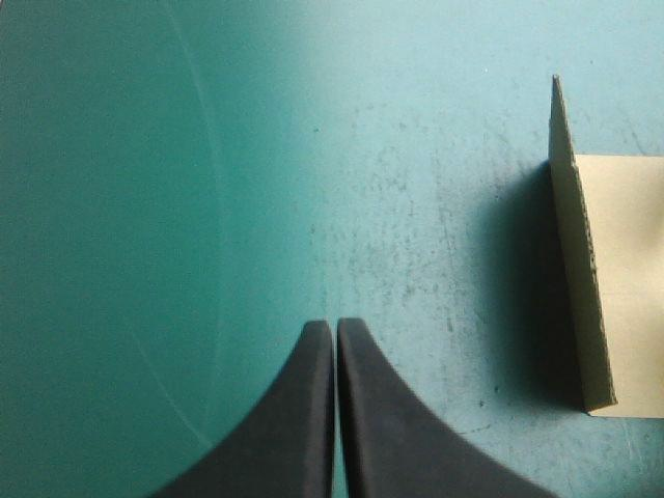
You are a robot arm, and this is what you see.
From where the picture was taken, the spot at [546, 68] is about 40.3 cm away.
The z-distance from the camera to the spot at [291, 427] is 7.4 cm.
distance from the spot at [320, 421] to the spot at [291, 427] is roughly 0.5 cm
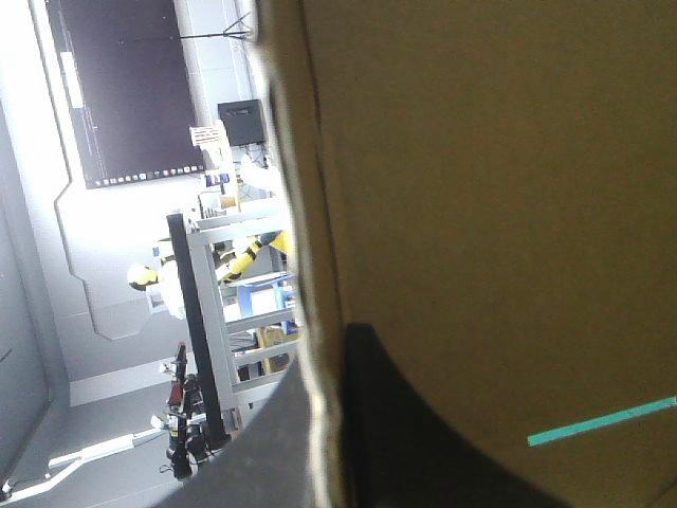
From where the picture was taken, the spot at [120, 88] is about 490.3 cm away.
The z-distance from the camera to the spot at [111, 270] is 503.1 cm.
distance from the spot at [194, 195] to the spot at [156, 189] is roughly 35.6 cm
